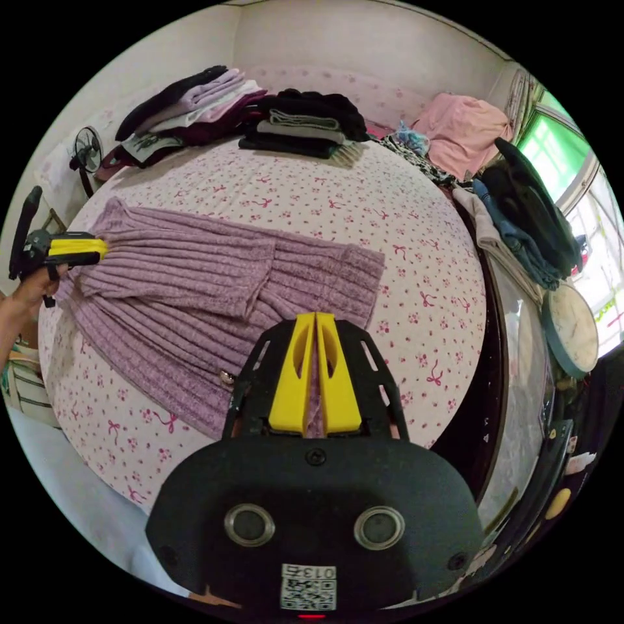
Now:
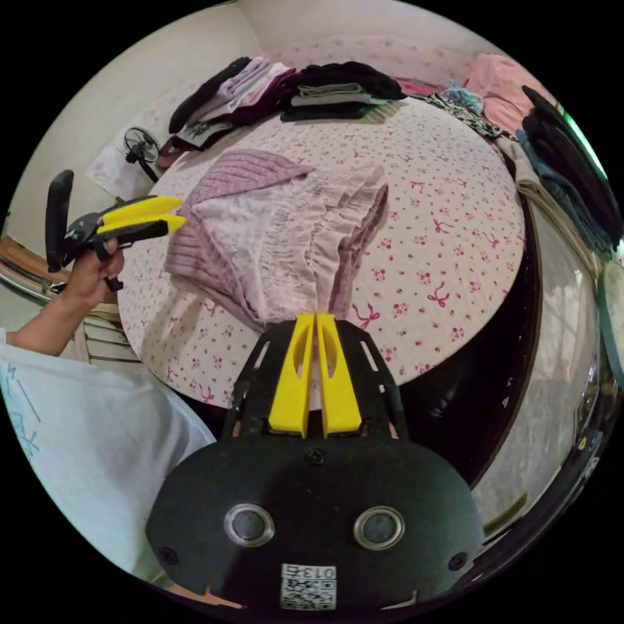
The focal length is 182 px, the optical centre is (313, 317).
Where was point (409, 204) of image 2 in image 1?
[397, 274]
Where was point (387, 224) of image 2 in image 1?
[381, 301]
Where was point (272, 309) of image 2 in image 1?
hidden
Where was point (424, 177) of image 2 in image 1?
[404, 239]
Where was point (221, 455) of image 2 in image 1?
on the gripper
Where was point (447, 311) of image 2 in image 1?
[442, 388]
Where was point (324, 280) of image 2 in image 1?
hidden
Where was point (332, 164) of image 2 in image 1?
[306, 214]
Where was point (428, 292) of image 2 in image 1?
[426, 374]
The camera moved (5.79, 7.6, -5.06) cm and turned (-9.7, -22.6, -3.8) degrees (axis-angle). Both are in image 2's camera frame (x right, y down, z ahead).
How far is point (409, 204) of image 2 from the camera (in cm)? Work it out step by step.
Same point in image 1: (397, 274)
Lens distortion: too large to triangulate
Depth ~ 20.1 cm
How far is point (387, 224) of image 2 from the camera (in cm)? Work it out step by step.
Same point in image 1: (381, 301)
Lens distortion: too large to triangulate
Depth ~ 20.1 cm
